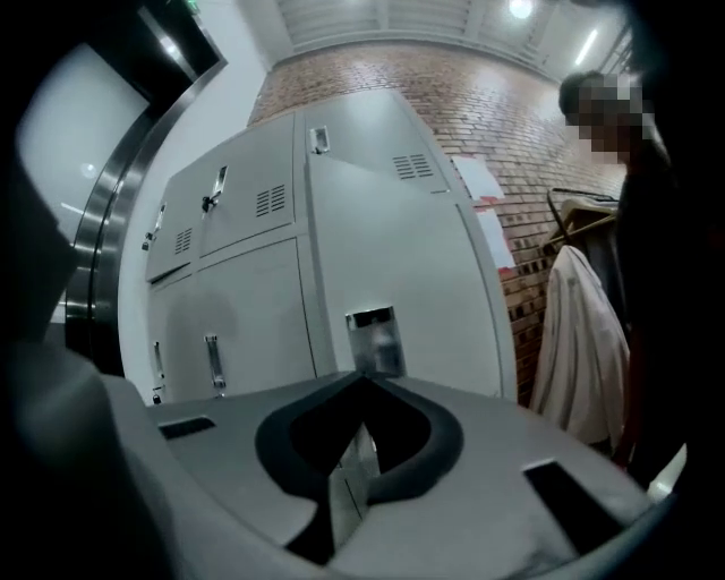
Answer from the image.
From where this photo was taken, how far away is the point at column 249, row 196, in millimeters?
303 mm.
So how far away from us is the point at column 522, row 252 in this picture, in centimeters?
Estimated at 62.8 cm.
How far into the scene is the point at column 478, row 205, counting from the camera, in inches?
26.5 in or so.
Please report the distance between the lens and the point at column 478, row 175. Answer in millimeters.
About 691 mm.
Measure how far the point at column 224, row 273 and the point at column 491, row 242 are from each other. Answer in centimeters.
It's about 93.0 cm.
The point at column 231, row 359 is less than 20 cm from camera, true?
nope
